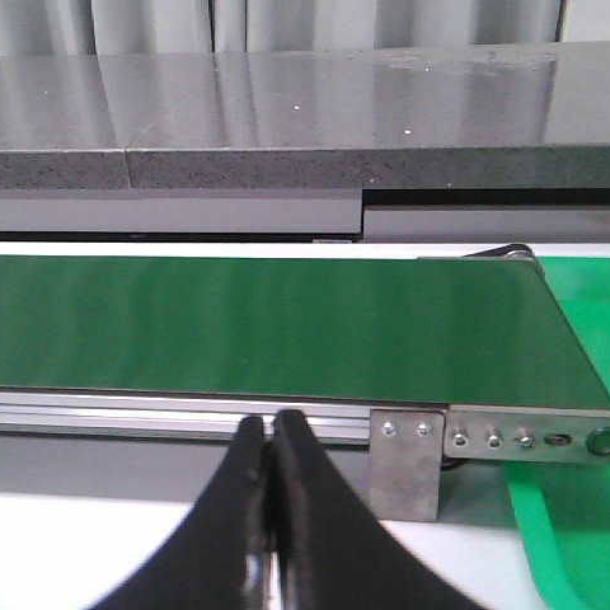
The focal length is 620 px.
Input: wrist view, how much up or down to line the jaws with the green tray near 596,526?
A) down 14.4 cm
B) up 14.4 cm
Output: A) down 14.4 cm
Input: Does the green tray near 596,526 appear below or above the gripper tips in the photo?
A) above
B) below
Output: B) below
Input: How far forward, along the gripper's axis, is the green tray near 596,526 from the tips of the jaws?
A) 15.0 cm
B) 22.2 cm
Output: A) 15.0 cm
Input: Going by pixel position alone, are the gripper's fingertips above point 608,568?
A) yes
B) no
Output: A) yes
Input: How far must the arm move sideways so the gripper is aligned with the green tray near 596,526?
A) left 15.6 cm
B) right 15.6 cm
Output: B) right 15.6 cm
